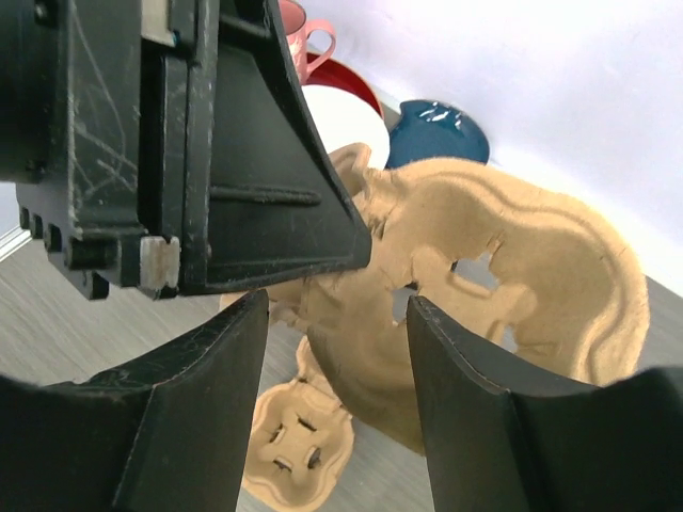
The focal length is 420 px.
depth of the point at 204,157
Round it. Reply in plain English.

I'd estimate 3 inches.

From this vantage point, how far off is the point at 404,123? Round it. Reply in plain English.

Its depth is about 25 inches.

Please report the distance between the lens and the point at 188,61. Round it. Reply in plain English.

It's roughly 3 inches from the lens.

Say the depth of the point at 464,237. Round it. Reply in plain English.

It's 7 inches away.

